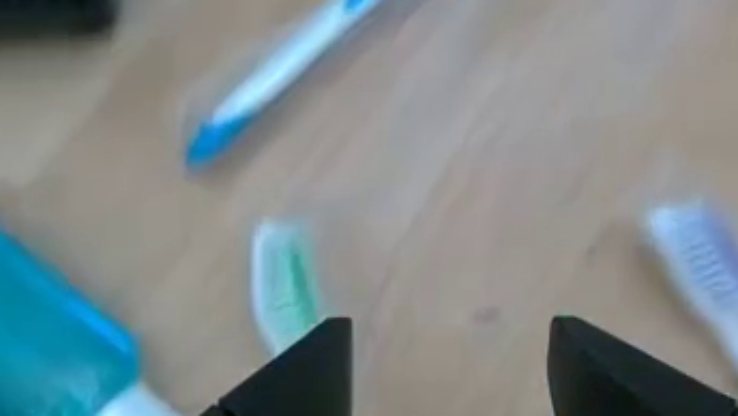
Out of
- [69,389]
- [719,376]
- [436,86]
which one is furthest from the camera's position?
[436,86]

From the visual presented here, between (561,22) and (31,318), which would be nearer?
(31,318)

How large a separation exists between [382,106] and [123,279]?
8.4cm

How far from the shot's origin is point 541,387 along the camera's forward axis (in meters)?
0.174

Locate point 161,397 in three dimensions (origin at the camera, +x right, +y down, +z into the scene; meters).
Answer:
(-0.051, 0.047, 0.172)

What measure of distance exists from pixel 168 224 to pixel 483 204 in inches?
3.33

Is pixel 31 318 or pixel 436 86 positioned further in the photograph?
pixel 436 86

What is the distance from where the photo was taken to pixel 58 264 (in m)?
0.181

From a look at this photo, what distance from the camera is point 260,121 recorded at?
0.639 feet

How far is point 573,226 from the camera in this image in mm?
187

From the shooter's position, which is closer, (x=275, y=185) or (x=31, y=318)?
(x=31, y=318)

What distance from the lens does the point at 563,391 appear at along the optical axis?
3.85 inches

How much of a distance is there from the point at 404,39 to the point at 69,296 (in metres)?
0.114

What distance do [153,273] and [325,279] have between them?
0.045 meters

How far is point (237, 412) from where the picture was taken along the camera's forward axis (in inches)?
2.88

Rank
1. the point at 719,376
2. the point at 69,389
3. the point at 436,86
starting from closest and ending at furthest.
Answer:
the point at 69,389
the point at 719,376
the point at 436,86

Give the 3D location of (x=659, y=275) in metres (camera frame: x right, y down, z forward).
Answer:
(0.078, 0.018, 0.183)

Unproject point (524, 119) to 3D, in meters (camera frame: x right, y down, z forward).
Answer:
(0.044, -0.025, 0.197)

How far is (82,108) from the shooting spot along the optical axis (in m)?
0.195

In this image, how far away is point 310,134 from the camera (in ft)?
0.637

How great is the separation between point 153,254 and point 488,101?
0.331 ft

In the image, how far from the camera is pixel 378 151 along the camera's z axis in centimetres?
19.3

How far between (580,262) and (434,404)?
0.177ft
